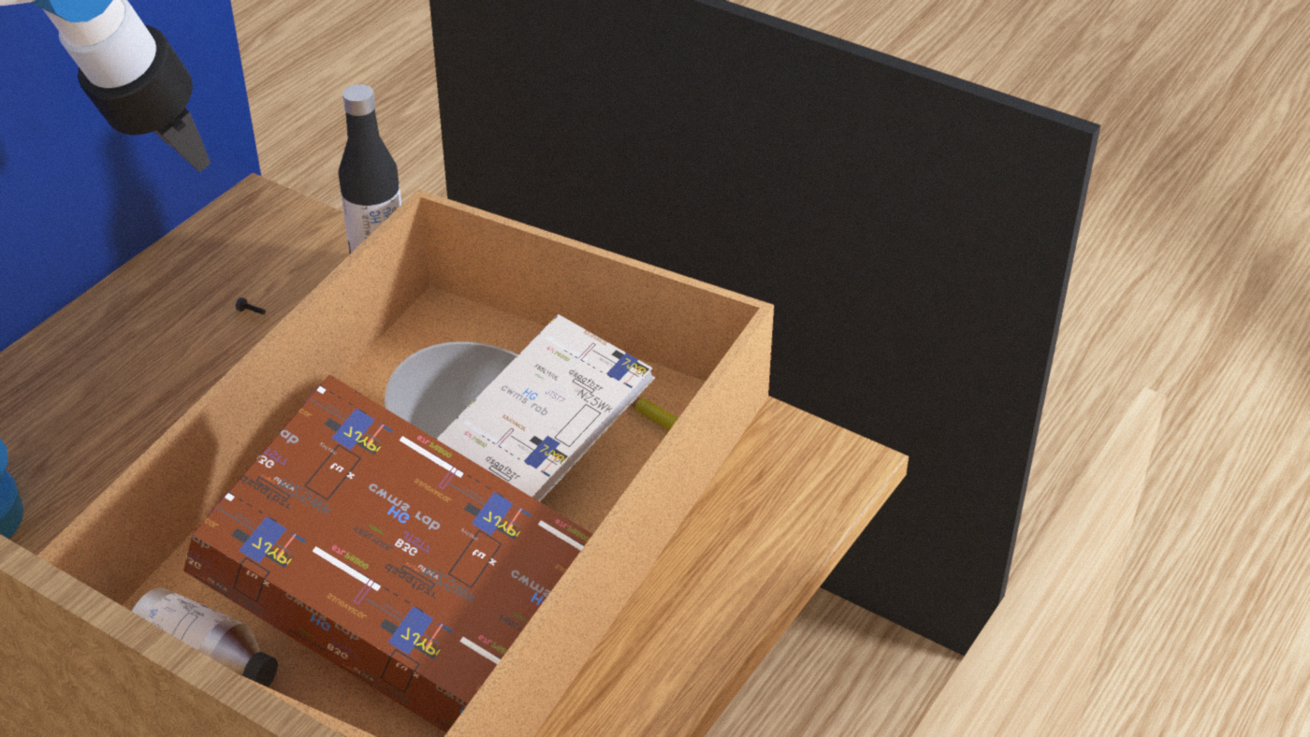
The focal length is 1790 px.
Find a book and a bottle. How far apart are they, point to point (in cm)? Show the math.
Book: pixel (547, 407), depth ≈ 164.2 cm
Bottle: pixel (365, 169), depth ≈ 179.6 cm
Difference across the image ≈ 30.4 cm
Depth difference = 179.6 − 164.2 = 15.4 cm
Distance = √(difference across the image² + depth difference²) = √(30.4² + 15.4²) = 34.1 cm
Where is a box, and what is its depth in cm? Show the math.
Pixel: (385, 552)
Edge pixels: (318, 654), (447, 445)
Span in the image = √((447 − 318)² + (654 − 445)²) = 246 px
Actual span ≈ 21.5 cm
Distance from the camera = focal length × actual span ÷ span in the image = 1790 × 21.5 ÷ 246 = 156.4 cm
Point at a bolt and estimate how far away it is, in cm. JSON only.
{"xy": [244, 305], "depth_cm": 186.5}
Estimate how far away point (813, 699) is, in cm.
234.9
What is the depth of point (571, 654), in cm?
148.9
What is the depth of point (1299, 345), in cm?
287.9
